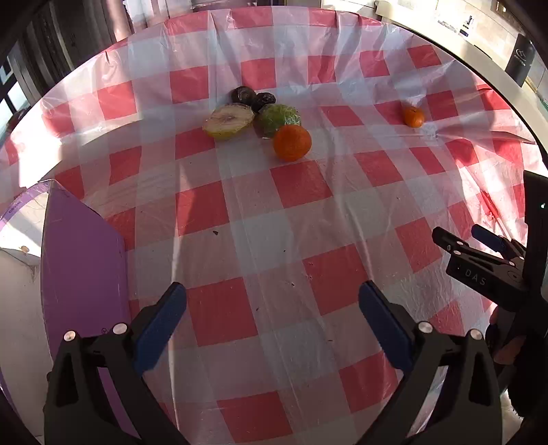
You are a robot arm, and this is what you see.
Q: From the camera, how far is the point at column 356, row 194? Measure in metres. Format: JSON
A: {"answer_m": 0.227}
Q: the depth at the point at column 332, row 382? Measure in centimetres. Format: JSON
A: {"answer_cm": 14.6}
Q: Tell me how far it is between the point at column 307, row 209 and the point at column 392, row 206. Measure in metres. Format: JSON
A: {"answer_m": 0.107}
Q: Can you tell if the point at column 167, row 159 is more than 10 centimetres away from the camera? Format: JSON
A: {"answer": true}
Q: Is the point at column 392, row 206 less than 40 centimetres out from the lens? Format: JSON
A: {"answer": true}
